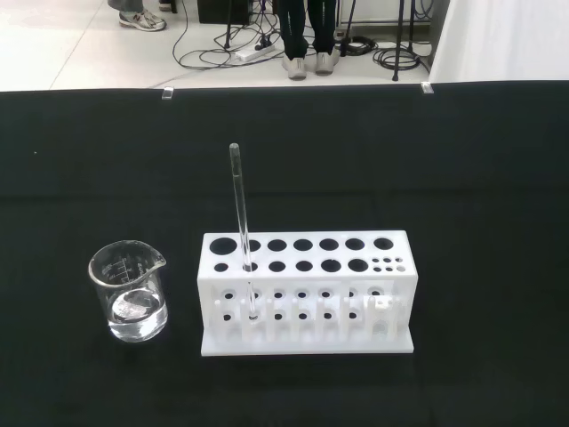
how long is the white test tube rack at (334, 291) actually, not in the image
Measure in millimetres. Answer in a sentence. Along its longest axis, the white test tube rack at (334, 291) measures 227 millimeters.
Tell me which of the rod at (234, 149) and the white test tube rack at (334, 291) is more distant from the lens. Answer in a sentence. As for the rod at (234, 149) and the white test tube rack at (334, 291), the farther away is the white test tube rack.
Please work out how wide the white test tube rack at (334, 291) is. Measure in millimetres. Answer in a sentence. The breadth of the white test tube rack at (334, 291) is about 132 millimeters.
